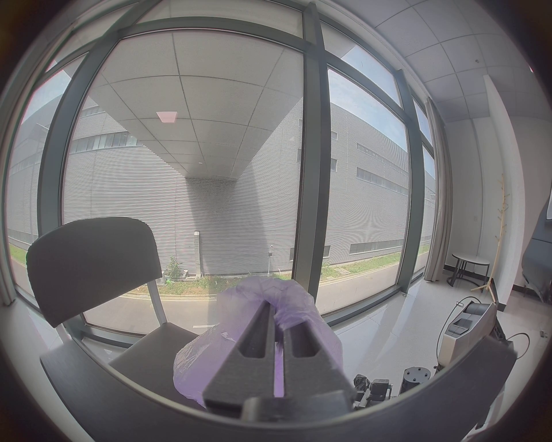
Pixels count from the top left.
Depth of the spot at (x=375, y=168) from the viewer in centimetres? approx. 100.1 centimeters
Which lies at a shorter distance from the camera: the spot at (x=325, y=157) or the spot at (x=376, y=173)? the spot at (x=325, y=157)
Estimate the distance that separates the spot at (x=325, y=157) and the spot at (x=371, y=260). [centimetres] approx. 95.9 centimeters
